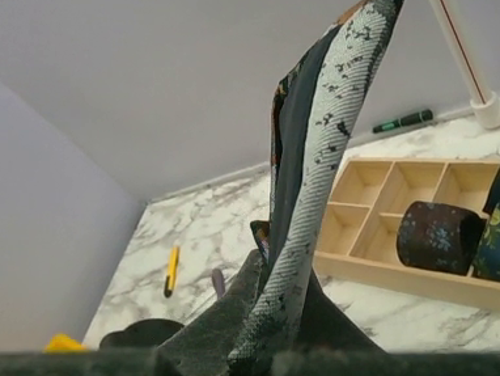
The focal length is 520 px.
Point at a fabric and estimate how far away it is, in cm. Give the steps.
Location: (439, 235)
Edge pixels: (433, 270), (446, 204)
Apparent size = sqrt((446 - 433)**2 + (270 - 204)**2) = 67 px
True size ~ 6.8 cm
Depth = focal length * true size / apparent size = 520 * 6.8 / 67 = 52.8 cm
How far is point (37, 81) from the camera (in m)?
0.883
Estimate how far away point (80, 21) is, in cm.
77.0
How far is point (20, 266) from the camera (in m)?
0.855
